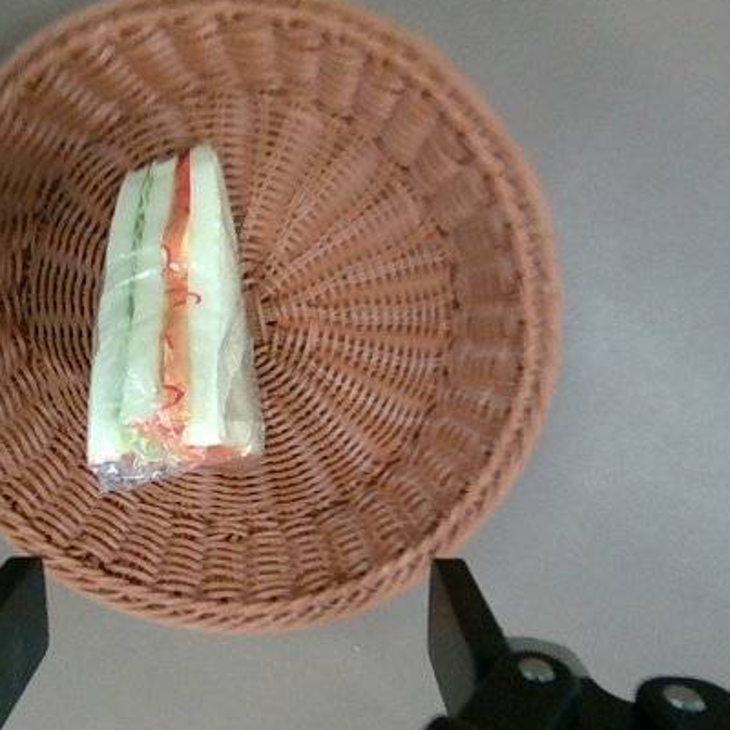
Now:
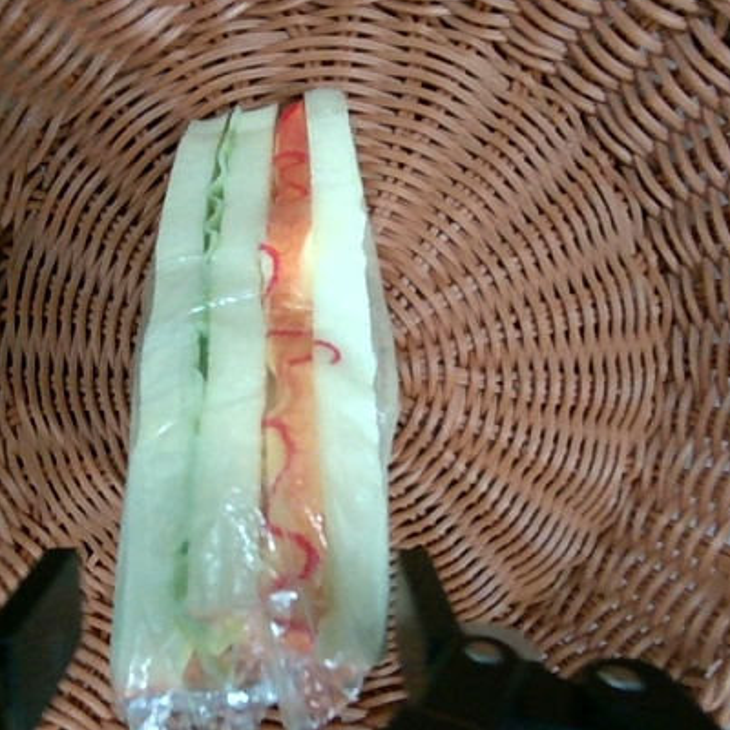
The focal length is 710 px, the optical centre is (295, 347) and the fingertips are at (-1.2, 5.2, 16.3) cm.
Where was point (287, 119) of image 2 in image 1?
[181, 166]
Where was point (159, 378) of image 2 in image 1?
[106, 319]
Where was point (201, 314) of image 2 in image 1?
[129, 284]
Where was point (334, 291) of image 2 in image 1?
[199, 265]
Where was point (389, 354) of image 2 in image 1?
[235, 298]
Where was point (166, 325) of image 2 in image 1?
[111, 292]
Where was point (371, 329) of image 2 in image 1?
[218, 284]
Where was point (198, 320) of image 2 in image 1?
[127, 287]
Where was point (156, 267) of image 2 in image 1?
[107, 262]
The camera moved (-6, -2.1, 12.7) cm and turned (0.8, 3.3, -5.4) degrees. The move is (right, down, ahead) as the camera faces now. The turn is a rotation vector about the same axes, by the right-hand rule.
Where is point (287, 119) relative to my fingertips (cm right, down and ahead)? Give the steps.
Same point in image 1: (181, 166)
Lens distortion: small
Without the rotation = (181, 166) rotated by (-0.8, -3.3, 5.4) degrees = (156, 163)
Disparity in x = 156 - 287 = -131 px
Pixels from centre = 156 - 295 = -139 px
Depth = (focal length * move right - pixels from centre * move ahead) / disparity = (710 * (-6) - (-139) * 12.7) / (-131) = (-4260 - (-1765.3)) / (-131) = -2494.7 / (-131) = 19.0 cm
Right of the camera = (x - centre x) * depth / focal length = (287 - 295) * 19.0 / 710 = -0.2 cm
Down from the camera = (y - centre y) * depth / focal length = (119 - 347) * 19.0 / 710 = -6.1 cm
From the fingertips = (right, down, depth) - fingertips = (-0.2, -6.1, 19.0) - (-1.2, 5.2, 16.3) = (1.0, -11.3, 2.7) cm
Is that point where the fingertips would close? no
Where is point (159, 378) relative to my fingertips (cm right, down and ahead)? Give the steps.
Same point in image 1: (106, 319)
Lens distortion: small
Without the rotation = (106, 319) rotated by (-0.8, -3.3, 5.4) degrees = (65, 309)
Disparity in x = 65 - 159 = -94 px
Pixels from centre = 65 - 295 = -230 px
Depth = (focal length * move right - pixels from centre * move ahead) / disparity = (710 * (-6) - (-230) * 12.7) / (-94) = (-4260 - (-2921)) / (-94) = -1339 / (-94) = 14.2 cm
Right of the camera = (x - centre x) * depth / focal length = (159 - 295) * 14.2 / 710 = -2.7 cm
Down from the camera = (y - centre y) * depth / focal length = (378 - 347) * 14.2 / 710 = 0.6 cm
From the fingertips = (right, down, depth) - fingertips = (-2.7, 0.6, 14.2) - (-1.2, 5.2, 16.3) = (-1.5, -4.6, -2.1) cm
Is that point where the fingertips would close? no
